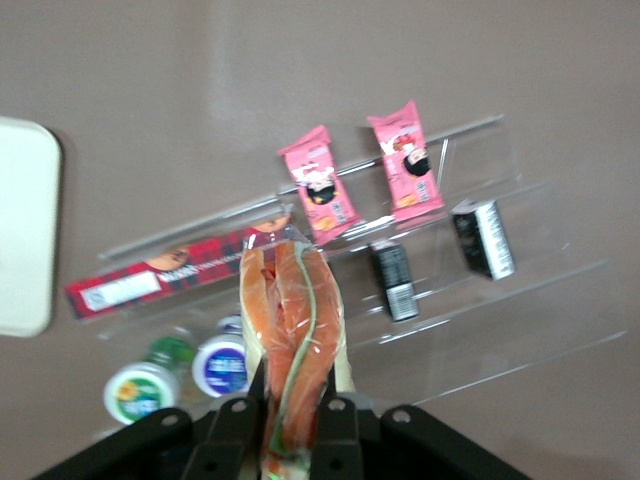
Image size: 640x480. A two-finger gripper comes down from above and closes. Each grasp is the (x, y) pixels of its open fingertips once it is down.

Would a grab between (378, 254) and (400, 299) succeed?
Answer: No

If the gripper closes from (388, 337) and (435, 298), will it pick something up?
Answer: No

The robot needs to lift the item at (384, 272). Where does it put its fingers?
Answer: [[364, 285], [414, 270]]

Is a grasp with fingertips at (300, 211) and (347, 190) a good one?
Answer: Yes

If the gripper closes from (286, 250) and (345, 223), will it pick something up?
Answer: No

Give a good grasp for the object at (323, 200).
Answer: [[292, 198], [345, 175]]

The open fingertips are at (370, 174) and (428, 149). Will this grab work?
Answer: Yes

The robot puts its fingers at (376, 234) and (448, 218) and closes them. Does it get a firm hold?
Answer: No

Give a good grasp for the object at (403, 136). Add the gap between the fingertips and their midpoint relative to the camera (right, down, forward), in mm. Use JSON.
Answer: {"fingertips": [[362, 170], [436, 152]], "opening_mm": 90, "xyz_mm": [88, -93, 452]}

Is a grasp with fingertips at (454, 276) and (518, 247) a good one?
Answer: Yes

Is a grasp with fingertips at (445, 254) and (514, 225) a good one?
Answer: Yes

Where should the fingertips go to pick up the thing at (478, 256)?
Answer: [[444, 217], [515, 259]]

